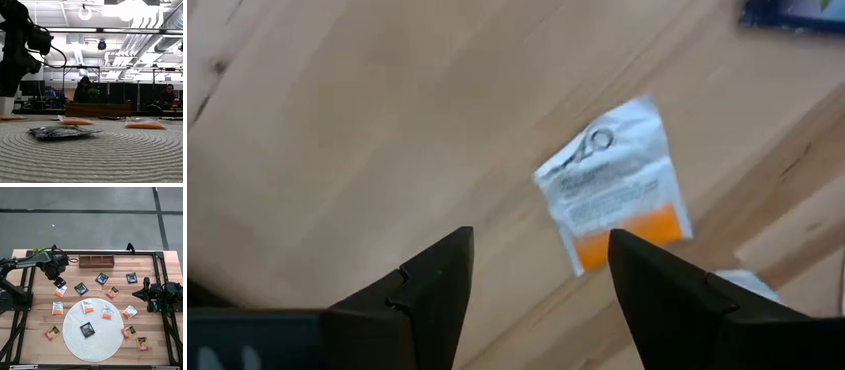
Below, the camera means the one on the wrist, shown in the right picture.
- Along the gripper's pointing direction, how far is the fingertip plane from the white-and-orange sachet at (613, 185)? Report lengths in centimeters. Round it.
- 6 cm.
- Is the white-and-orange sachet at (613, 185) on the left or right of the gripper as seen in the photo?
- Right.
